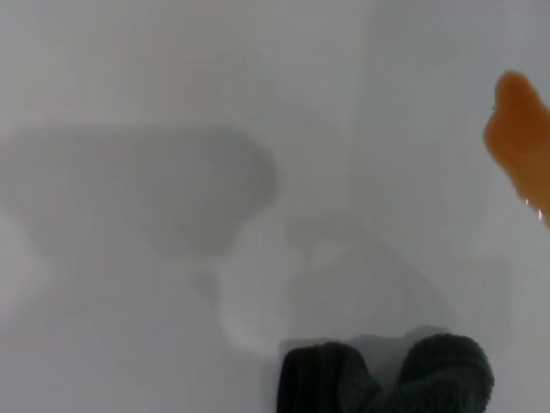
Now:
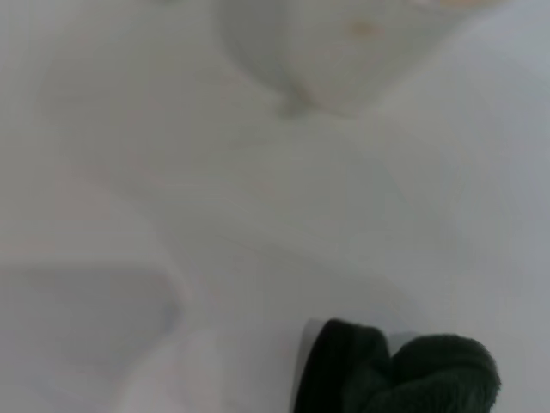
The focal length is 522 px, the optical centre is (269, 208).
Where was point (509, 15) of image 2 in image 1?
out of view
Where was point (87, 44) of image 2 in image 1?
out of view
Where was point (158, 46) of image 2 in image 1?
out of view
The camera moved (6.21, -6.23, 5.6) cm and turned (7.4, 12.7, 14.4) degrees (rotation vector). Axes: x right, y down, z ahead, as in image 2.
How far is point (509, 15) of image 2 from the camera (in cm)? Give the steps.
Same point in image 1: out of view, so can't triangulate
Depth by eye ≈ 29.7 cm
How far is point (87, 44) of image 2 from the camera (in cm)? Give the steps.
Same point in image 1: out of view, so can't triangulate
Depth by eye ≈ 21.6 cm
